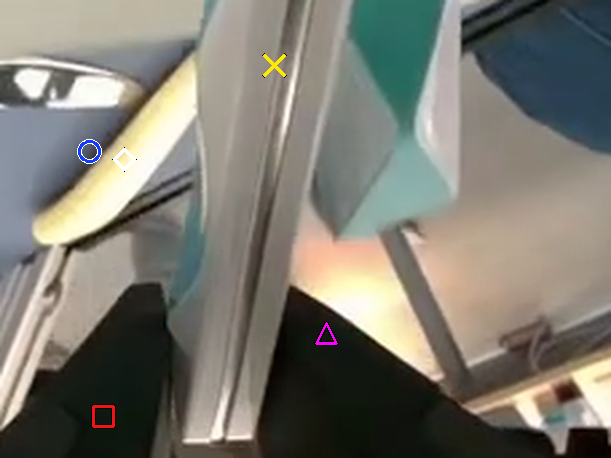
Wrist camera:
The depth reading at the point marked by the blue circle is 27 centimeters.
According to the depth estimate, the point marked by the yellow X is 8 centimeters from the camera.
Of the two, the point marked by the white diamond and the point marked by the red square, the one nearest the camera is the point marked by the red square.
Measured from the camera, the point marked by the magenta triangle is 9 centimeters away.
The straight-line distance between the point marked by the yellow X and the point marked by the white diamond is 20 centimeters.
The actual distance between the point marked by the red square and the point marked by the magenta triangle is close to 3 centimeters.
